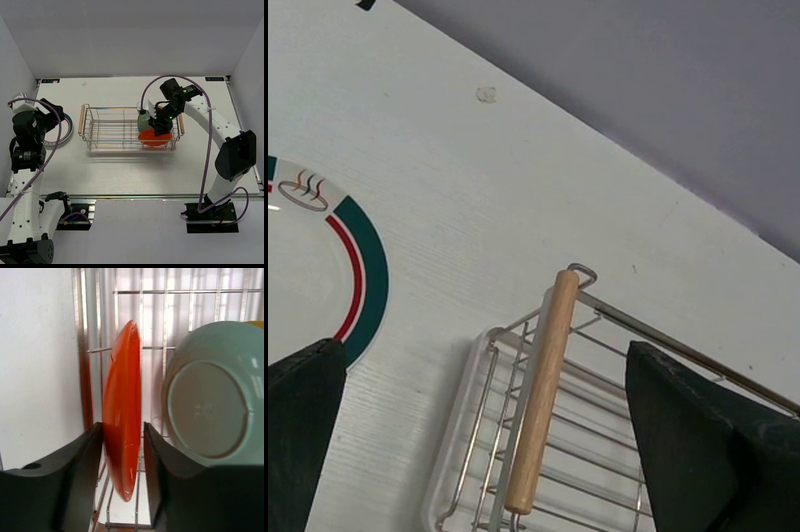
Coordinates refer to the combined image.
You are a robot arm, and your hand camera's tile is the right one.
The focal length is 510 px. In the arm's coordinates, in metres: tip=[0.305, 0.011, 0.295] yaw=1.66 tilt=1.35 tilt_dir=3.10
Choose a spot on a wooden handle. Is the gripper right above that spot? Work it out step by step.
Wooden handle: at (541, 388)
Going straight down, the gripper lands at: (310, 455)
Error right in the picture ≈ 0.088 m
Error up in the picture ≈ 0.022 m
Picture right, in the arm's axes = (cos(yaw), sin(yaw)) = (cos(1.66), sin(1.66)) = (-0.089, 0.996)
Picture up, in the arm's axes = (-sin(yaw), cos(yaw)) = (-0.996, -0.089)
Move = error right * picture right + error up * picture up = 0.088 * (-0.089, 0.996) + 0.022 * (-0.996, -0.089) = (-0.030, 0.086) m
New position = tip + move = (0.305, 0.011) + (-0.030, 0.086) = (0.275, 0.097) m
Length of the move = sqrt((-0.030)^2 + 0.086^2) = 0.091 m
Lined up (within 0.02 m)? 0.091 >= 0.02, so no
